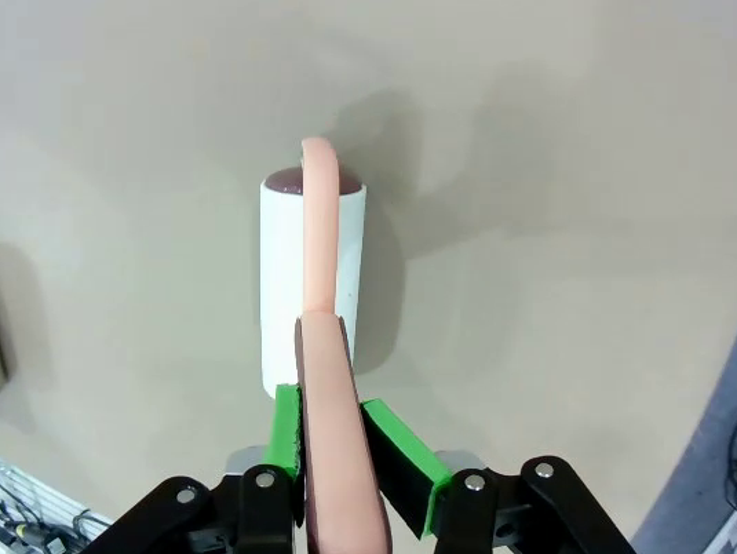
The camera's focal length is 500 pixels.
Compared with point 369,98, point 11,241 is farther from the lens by 8.8 centimetres.
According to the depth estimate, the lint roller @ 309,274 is 17.2 centimetres from the camera.
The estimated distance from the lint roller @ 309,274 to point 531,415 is 15.5 centimetres.
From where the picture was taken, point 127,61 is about 23.8 centimetres away.
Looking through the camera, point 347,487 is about 10.8 centimetres away.
